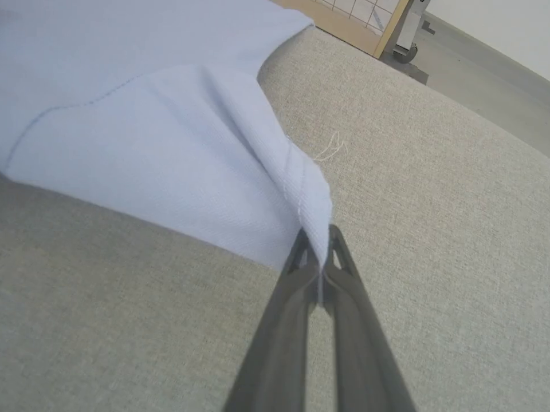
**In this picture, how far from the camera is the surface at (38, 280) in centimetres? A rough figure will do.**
The camera is 18cm from the surface at (38, 280).

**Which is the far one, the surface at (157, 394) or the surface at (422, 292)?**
The surface at (422, 292).

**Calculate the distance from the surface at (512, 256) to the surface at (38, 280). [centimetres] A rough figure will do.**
About 37cm.

